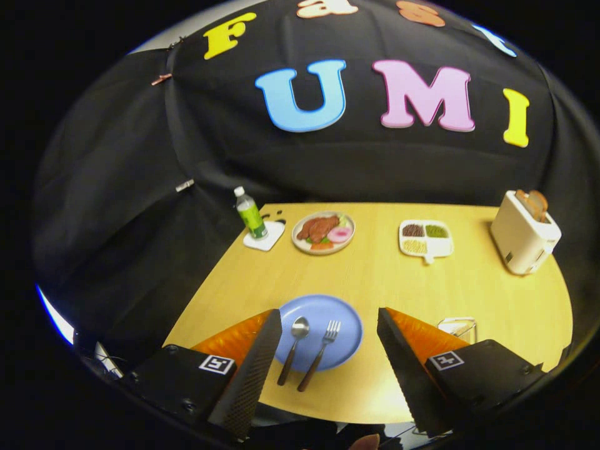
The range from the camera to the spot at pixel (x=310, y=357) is 0.322 meters.
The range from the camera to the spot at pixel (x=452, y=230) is 0.502 meters.
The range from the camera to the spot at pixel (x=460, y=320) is 0.283 meters.
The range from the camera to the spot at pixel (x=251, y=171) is 0.857 meters.
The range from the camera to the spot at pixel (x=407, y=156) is 0.618 meters.
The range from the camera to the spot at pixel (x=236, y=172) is 0.883 meters.
